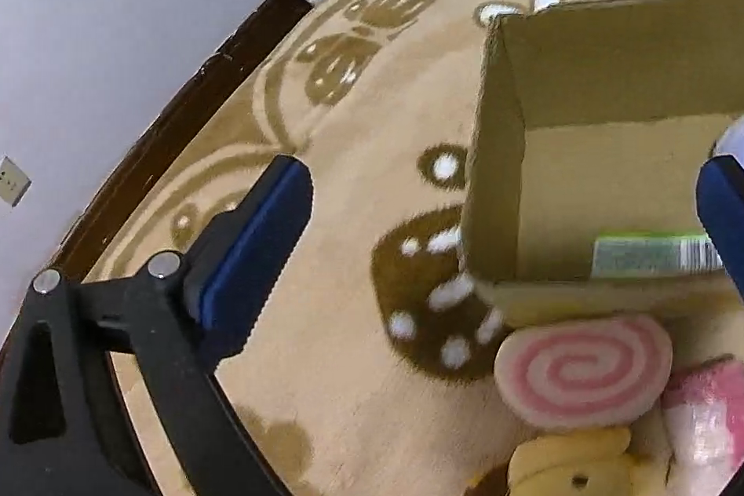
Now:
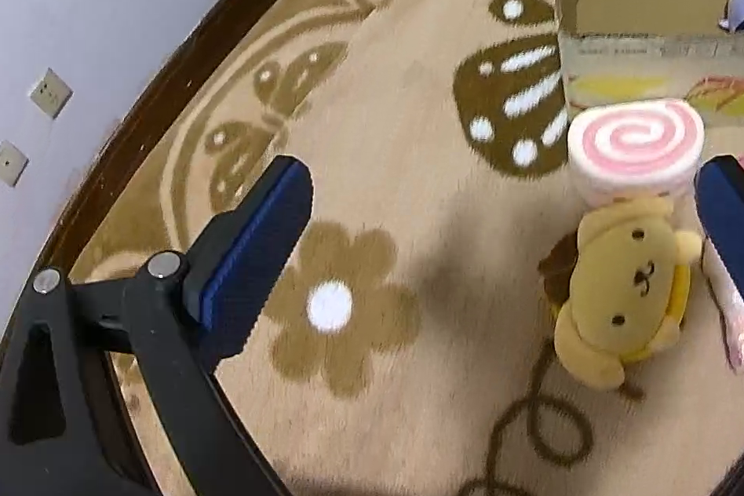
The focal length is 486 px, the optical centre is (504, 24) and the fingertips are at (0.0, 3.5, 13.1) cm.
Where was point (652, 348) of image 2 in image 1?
out of view
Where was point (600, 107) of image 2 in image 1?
[537, 328]
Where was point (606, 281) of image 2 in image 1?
out of view
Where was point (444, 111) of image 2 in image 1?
[360, 298]
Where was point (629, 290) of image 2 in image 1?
out of view
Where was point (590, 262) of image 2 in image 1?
out of view
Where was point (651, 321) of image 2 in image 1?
out of view
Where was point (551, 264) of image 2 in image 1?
out of view
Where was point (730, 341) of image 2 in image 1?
out of view
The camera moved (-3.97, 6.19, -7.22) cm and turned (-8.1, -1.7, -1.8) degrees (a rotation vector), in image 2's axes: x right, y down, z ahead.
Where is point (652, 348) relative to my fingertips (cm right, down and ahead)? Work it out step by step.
In image 1: out of view, so can't triangulate
Depth by eye ≈ 19.9 cm
Right of the camera ≈ 7.6 cm
Down from the camera ≈ 16.6 cm
From the fingertips = (right, down, depth) - fingertips = (7.6, 16.6, 19.9) - (0.0, 3.5, 13.1) = (7.6, 13.1, 6.8) cm
Would closing now pinch that exact spot? no
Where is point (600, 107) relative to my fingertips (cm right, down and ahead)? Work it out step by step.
In image 1: (537, 328)
Lens distortion: too large to triangulate
Depth by eye ≈ 29.2 cm
Right of the camera ≈ 5.9 cm
Down from the camera ≈ 5.2 cm
From the fingertips = (right, down, depth) - fingertips = (5.9, 5.2, 29.2) - (0.0, 3.5, 13.1) = (5.9, 1.7, 16.1) cm
Would closing now pinch that exact spot? no
